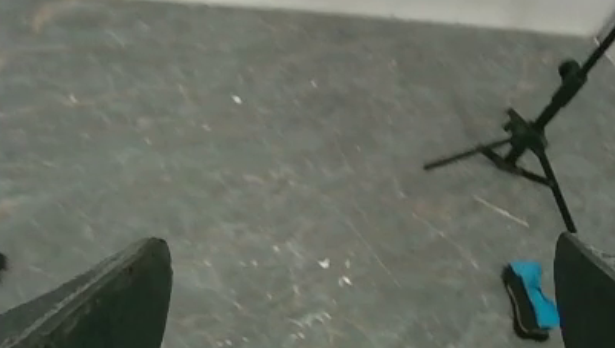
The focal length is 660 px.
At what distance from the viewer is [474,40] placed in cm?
90.8

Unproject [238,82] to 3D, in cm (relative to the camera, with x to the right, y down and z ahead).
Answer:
(-7.1, -9.7, 71.0)

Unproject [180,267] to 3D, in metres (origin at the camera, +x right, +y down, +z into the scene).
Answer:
(-0.103, 0.077, 0.557)

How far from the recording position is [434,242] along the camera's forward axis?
657 mm

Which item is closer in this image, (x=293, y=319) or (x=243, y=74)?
(x=293, y=319)

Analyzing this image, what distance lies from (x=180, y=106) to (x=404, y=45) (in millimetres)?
324

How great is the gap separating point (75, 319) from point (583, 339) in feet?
0.293

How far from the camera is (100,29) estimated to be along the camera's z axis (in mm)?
694

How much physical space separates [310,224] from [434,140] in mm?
210

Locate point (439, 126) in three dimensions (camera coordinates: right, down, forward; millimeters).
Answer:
(157, -56, 770)

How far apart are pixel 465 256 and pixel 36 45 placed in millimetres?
466

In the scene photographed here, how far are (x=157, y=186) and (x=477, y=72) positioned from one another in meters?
0.469

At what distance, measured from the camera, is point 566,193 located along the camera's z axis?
0.769 m

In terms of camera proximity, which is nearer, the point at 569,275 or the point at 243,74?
the point at 569,275

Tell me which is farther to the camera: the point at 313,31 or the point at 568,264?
the point at 313,31

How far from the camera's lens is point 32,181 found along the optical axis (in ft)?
1.853

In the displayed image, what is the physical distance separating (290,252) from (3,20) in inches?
14.07

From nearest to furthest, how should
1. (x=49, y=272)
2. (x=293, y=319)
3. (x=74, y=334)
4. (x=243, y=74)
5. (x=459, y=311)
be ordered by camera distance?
(x=74, y=334)
(x=49, y=272)
(x=293, y=319)
(x=459, y=311)
(x=243, y=74)

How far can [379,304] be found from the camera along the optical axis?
0.592 meters

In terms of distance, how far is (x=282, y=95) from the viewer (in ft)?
2.357

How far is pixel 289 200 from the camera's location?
0.634 m

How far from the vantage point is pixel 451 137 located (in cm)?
76.6

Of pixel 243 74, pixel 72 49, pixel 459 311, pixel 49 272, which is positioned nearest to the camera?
pixel 49 272
